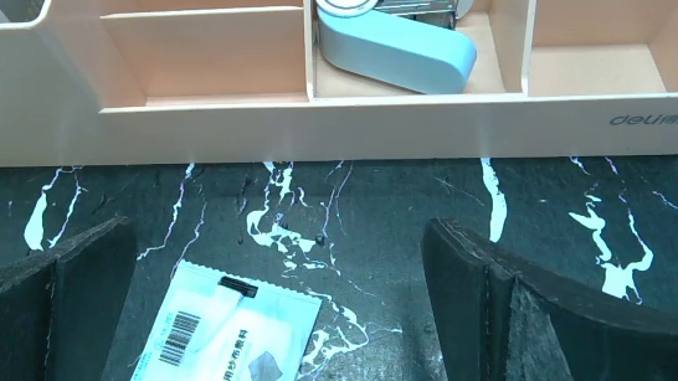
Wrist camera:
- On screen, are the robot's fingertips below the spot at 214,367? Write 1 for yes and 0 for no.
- 0
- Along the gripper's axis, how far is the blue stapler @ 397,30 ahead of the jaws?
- roughly 7.5 centimetres
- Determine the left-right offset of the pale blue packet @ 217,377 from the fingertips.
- left 2.4 centimetres
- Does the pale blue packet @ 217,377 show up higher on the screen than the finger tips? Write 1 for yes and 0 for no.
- 0
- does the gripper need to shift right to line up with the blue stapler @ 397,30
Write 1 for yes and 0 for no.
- 1
